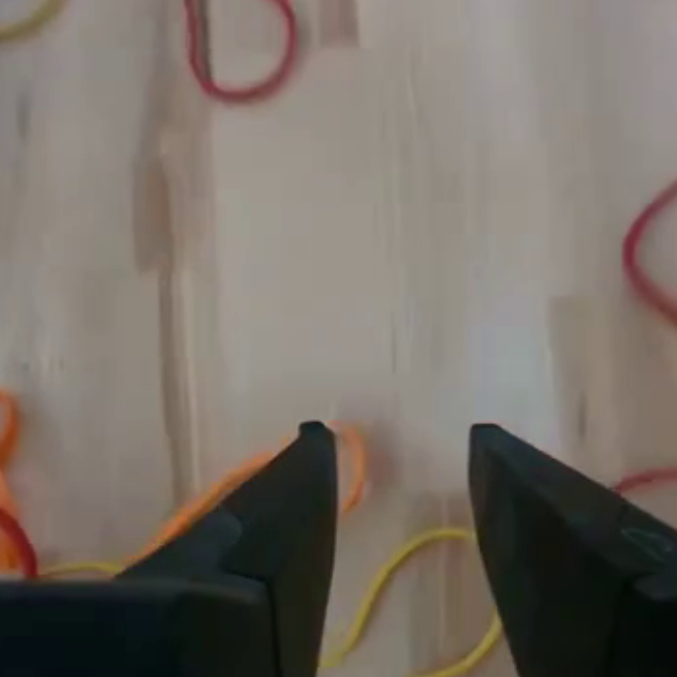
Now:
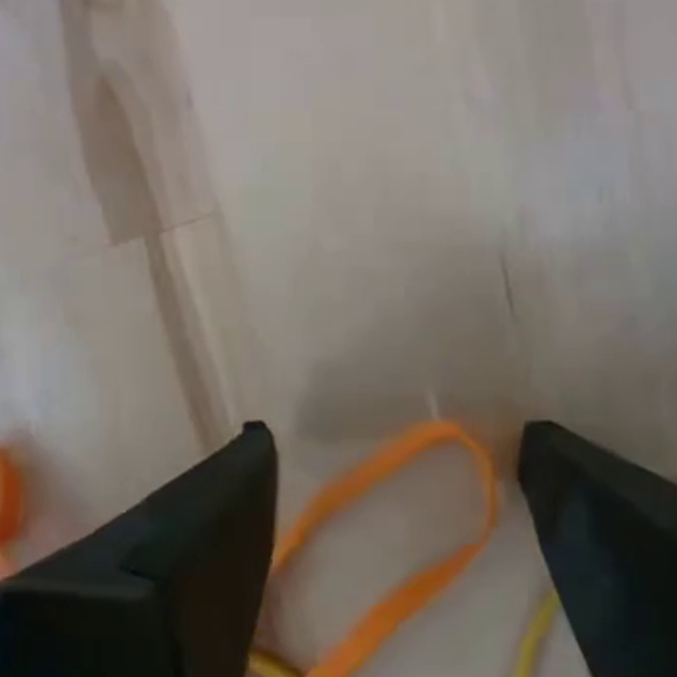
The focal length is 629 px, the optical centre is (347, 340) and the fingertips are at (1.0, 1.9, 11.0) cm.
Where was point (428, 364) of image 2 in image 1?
[333, 384]
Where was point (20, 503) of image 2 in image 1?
[17, 438]
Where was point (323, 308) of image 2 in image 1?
[270, 342]
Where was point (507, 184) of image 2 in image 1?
[401, 287]
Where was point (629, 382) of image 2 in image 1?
[458, 416]
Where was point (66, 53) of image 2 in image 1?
[139, 145]
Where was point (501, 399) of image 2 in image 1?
[376, 413]
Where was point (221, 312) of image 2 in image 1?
[201, 332]
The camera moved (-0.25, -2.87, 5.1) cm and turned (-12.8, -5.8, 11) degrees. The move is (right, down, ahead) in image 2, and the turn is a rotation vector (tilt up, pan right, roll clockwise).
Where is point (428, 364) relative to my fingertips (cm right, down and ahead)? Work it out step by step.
In image 1: (333, 384)
Lens distortion: small
With the camera's turn undone = (333, 384) rotated by (12.8, 5.8, -11) degrees = (392, 239)
Shift in y = 239 − 364 = -125 px
Pixels from centre = 239 − 340 = -101 px
Depth = (focal length × move down − pixels from centre × move ahead) ÷ shift = (629 × (-2.87) − (-101) × 5.1) ÷ (-125) = (-1805.23 − (-515.1)) ÷ (-125) = -1290.13 ÷ (-125) = 10.3 cm
Right of the camera = (x − centre x) × depth ÷ focal length = (428 − 347) × 10.3 ÷ 629 = 1.3 cm
Down from the camera = (y − centre y) × depth ÷ focal length = (364 − 340) × 10.3 ÷ 629 = 0.4 cm
Offset = (right, down, depth) − fingertips = (1.3, 0.4, 10.3) − (1.0, 1.9, 11.0) = (0.3, -1.5, -0.7) cm
Would the fingertips close on that exact spot? maybe
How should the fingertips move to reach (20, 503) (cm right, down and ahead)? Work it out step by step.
In image 1: (17, 438)
Lens distortion: small
With the camera's turn undone = (17, 438) rotated by (12.8, 5.8, -11) degrees = (109, 348)
Shift in y = 348 − 503 = -155 px
Pixels from centre = 348 − 340 = 8 px
Depth = (focal length × move down − pixels from centre × move ahead) ÷ shift = (629 × (-2.87) − 8 × 5.1) ÷ (-155) = (-1805.23 − 40.8) ÷ (-155) = -1846.03 ÷ (-155) = 11.9 cm
Right of the camera = (x − centre x) × depth ÷ focal length = (20 − 347) × 11.9 ÷ 629 = -6.2 cm
Down from the camera = (y − centre y) × depth ÷ focal length = (503 − 340) × 11.9 ÷ 629 = 3.1 cm
Offset = (right, down, depth) − fingertips = (-6.2, 3.1, 11.9) − (1.0, 1.9, 11.0) = (-7.2, 1.2, 0.9) cm
Would the fingertips close on that exact spot? no
